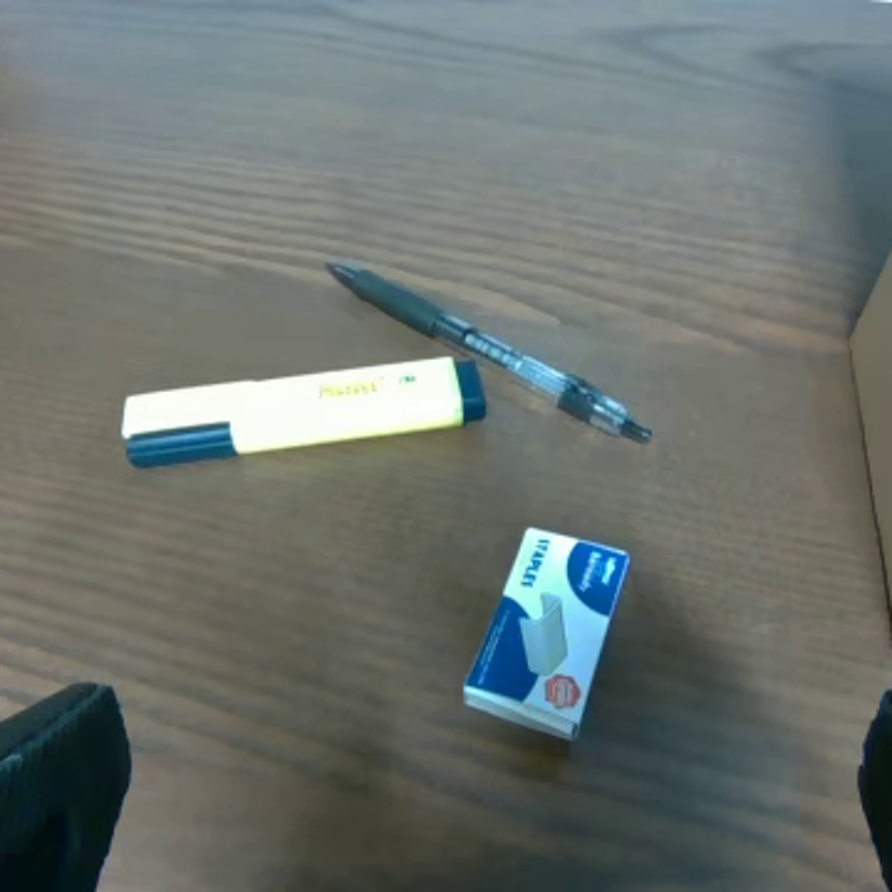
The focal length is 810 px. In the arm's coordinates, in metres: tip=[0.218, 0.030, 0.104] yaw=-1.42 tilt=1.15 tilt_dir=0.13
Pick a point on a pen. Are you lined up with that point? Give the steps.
Pen: pixel (585, 405)
Spot straight below the gripper: below the picture
Offset right in the picture: about 0.037 m
Offset up in the picture: about 0.153 m
Picture right, in the arm's axes = (cos(yaw), sin(yaw)) = (cos(-1.42), sin(-1.42)) = (0.150, -0.989)
Picture up, in the arm's axes = (-sin(yaw), cos(yaw)) = (0.989, 0.150)
Move = offset right * picture right + offset up * picture up = 0.037 * (0.150, -0.989) + 0.153 * (0.989, 0.150) = (0.157, -0.014) m
Goal = tip + move = (0.218, 0.030) + (0.157, -0.014) = (0.375, 0.016) m
Length of the move = sqrt(0.157^2 + (-0.014)^2) = 0.158 m
Lined up (within 0.02 m)? 0.158 >= 0.02, so no
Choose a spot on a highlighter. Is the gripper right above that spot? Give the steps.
Highlighter: pixel (231, 419)
Spot straight below the gripper: below the picture
Offset right in the picture: about -0.078 m
Offset up in the picture: about 0.136 m
Picture right, in the arm's axes = (cos(yaw), sin(yaw)) = (cos(-1.42), sin(-1.42)) = (0.150, -0.989)
Picture up, in the arm's axes = (-sin(yaw), cos(yaw)) = (0.989, 0.150)
Move = offset right * picture right + offset up * picture up = -0.078 * (0.150, -0.989) + 0.136 * (0.989, 0.150) = (0.123, 0.098) m
Goal = tip + move = (0.218, 0.030) + (0.123, 0.098) = (0.341, 0.128) m
Length of the move = sqrt(0.123^2 + 0.098^2) = 0.157 m
Lined up (within 0.02 m)? 0.157 >= 0.02, so no
